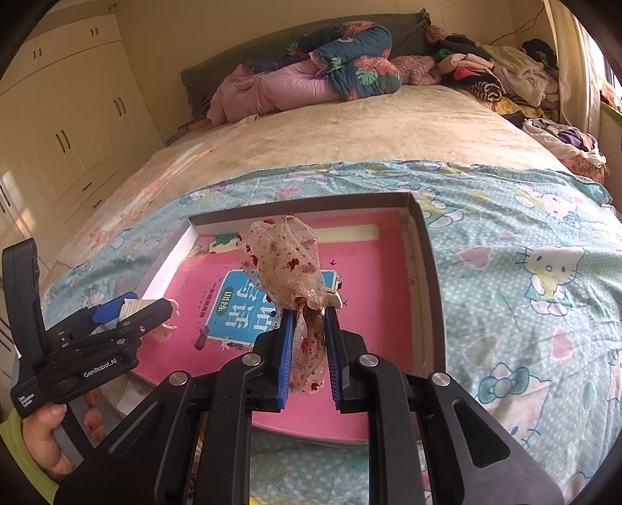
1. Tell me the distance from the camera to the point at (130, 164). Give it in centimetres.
185.1 cm.
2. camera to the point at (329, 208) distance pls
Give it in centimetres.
About 26.5 cm.
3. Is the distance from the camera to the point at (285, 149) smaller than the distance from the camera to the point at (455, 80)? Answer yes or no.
Yes
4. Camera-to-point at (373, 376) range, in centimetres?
6.4 cm or so.
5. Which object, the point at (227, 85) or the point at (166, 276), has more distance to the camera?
The point at (227, 85) lies farther out.
